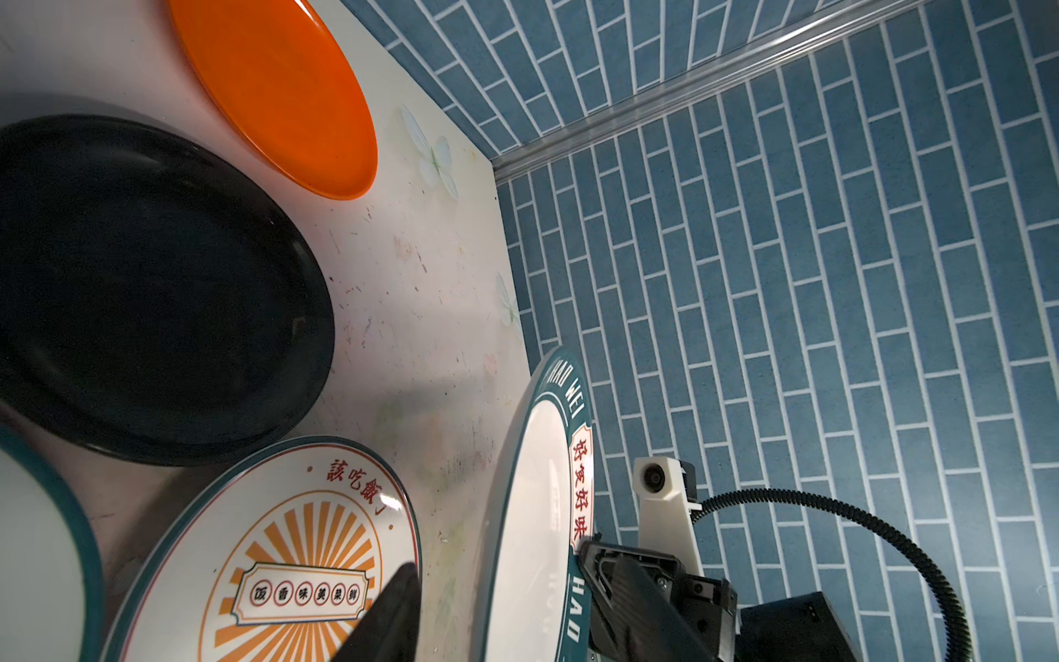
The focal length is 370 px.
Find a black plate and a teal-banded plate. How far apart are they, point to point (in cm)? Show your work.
Black plate: pixel (167, 320), depth ≈ 17.5 cm
Teal-banded plate: pixel (535, 630), depth ≈ 17.3 cm
Offset across the image ≈ 22.1 cm
Depth offset = 17.5 − 17.3 = 0.2 cm
Total distance = √(offset across the image² + depth offset²) = √(22.1² + 0.2²) = 22.1 cm
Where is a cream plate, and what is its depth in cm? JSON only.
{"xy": [262, 577], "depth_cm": 19.5}
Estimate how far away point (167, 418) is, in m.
0.168
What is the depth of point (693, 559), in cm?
26.3
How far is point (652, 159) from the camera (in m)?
0.644
